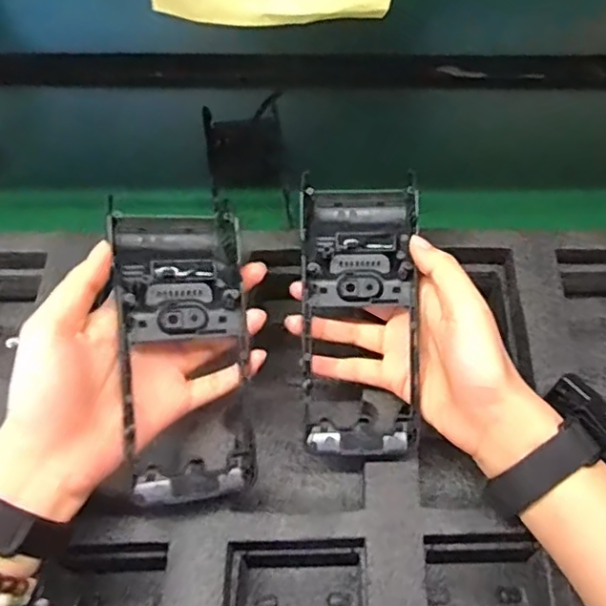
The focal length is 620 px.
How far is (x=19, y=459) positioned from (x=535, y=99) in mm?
684

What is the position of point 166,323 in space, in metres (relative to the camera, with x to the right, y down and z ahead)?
(-0.077, 0.012, 0.360)

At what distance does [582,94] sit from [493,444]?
558 millimetres

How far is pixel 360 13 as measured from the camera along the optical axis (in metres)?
0.335

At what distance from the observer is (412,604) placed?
343mm

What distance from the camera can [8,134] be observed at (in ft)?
2.301

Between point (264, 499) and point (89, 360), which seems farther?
point (264, 499)

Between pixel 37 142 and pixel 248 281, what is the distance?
435mm

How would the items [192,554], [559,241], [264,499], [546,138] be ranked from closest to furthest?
[192,554] → [264,499] → [559,241] → [546,138]

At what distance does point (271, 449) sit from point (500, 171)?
0.548m

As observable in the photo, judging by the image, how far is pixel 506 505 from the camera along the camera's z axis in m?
0.344

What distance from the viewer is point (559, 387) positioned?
1.206ft

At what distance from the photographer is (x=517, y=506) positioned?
0.338 m

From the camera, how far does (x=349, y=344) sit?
0.398 metres

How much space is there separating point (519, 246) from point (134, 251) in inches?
10.75

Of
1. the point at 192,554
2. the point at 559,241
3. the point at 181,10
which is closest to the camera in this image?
the point at 181,10

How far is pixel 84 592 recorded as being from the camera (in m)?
0.421

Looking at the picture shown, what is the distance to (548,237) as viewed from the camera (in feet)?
1.505

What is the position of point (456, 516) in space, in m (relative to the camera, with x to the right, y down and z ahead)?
(0.094, 0.130, 0.367)

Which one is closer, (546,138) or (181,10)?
(181,10)

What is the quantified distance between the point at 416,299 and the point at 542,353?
0.108 metres

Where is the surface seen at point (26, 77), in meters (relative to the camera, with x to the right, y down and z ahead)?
(-0.315, -0.258, 0.746)

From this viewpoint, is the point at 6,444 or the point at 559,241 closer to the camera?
the point at 6,444
